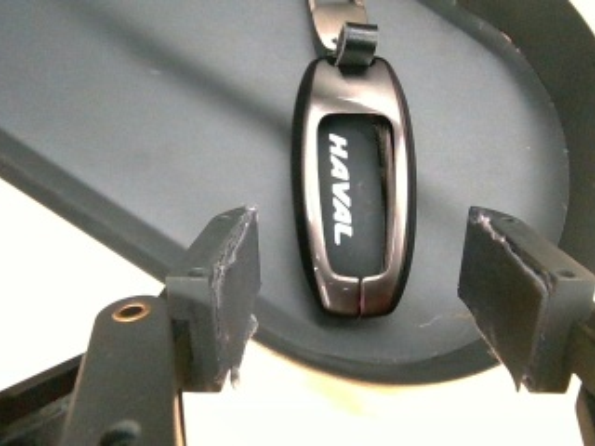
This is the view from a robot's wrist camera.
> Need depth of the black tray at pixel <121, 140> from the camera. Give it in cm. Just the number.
15.3
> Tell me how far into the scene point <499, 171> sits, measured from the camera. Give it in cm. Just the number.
15.1
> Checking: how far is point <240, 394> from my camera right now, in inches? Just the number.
5.4
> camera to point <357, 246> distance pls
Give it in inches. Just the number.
5.3
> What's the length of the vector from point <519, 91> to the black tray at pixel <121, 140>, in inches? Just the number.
6.1
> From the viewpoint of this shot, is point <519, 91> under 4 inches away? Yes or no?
No.
